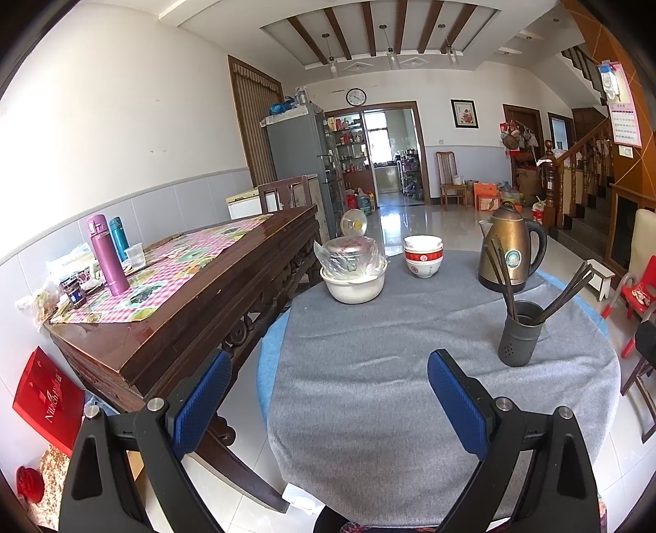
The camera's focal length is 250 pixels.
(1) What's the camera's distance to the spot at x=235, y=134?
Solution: It's 2.10 metres away.
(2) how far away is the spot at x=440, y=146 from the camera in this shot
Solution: About 3.79 metres from the camera.
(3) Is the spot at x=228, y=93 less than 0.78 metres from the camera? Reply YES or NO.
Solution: NO
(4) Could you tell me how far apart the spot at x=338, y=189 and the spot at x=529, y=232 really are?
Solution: 3.21 metres
